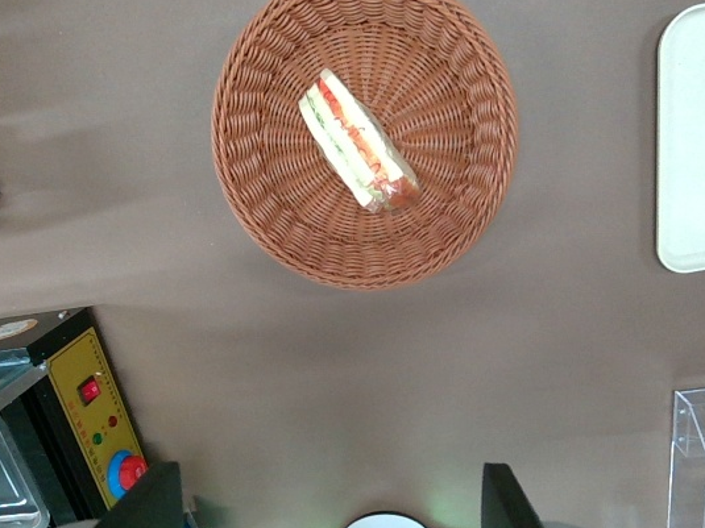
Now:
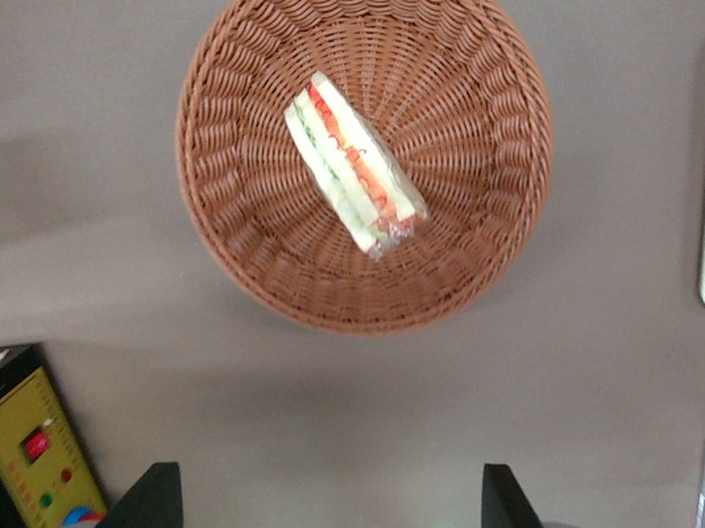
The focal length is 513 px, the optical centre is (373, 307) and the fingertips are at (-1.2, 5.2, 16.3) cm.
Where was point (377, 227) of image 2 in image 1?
[373, 186]
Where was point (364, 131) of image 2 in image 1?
[363, 113]
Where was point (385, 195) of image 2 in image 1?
[379, 161]
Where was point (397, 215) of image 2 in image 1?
[389, 177]
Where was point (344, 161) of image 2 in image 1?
[347, 137]
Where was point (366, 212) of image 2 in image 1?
[365, 176]
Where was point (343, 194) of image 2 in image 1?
[346, 163]
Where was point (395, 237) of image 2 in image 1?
[388, 194]
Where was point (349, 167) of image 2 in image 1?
[351, 142]
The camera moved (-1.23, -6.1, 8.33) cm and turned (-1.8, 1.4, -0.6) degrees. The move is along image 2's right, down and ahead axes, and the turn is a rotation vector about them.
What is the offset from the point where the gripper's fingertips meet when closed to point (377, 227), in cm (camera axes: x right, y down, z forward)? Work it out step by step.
In image 1: (373, 186)
Lens distortion: small
With the camera's turn undone = (373, 186) rotated by (1.8, -1.4, 0.6) degrees = (362, 169)
Shift in y = 169 - 227 = -58 px
Pixels from centre = 169 - 307 = -138 px
Depth = (focal length × move down - pixels from centre × move ahead) / shift = (513 × (-6.1) - (-138) × 8.33) / (-58) = (-3129.3 - (-1149.54)) / (-58) = -1979.76 / (-58) = 34.1 cm
Right of the camera = (x - centre x) × depth / focal length = (377 - 373) × 34.1 / 513 = 0.3 cm
Down from the camera = (y - centre y) × depth / focal length = (227 - 307) × 34.1 / 513 = -5.3 cm
From the fingertips = (right, down, depth) - fingertips = (0.3, -5.3, 34.1) - (-1.2, 5.2, 16.3) = (1.5, -10.5, 17.8) cm
Would closing now pinch that exact spot? no
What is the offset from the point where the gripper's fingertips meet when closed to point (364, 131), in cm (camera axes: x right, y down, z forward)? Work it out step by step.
In image 1: (363, 113)
Lens distortion: small
With the camera's turn undone = (363, 113) rotated by (1.8, -1.4, 0.6) degrees = (352, 94)
Shift in y = 94 - 131 = -37 px
Pixels from centre = 94 - 307 = -213 px
Depth = (focal length × move down - pixels from centre × move ahead) / shift = (513 × (-6.1) - (-213) × 8.33) / (-37) = (-3129.3 - (-1774.29)) / (-37) = -1355.01 / (-37) = 36.6 cm
Right of the camera = (x - centre x) × depth / focal length = (364 - 373) × 36.6 / 513 = -0.6 cm
Down from the camera = (y - centre y) × depth / focal length = (131 - 307) × 36.6 / 513 = -12.6 cm
From the fingertips = (right, down, depth) - fingertips = (-0.6, -12.6, 36.6) - (-1.2, 5.2, 16.3) = (0.6, -17.8, 20.3) cm
Would closing now pinch that exact spot? no
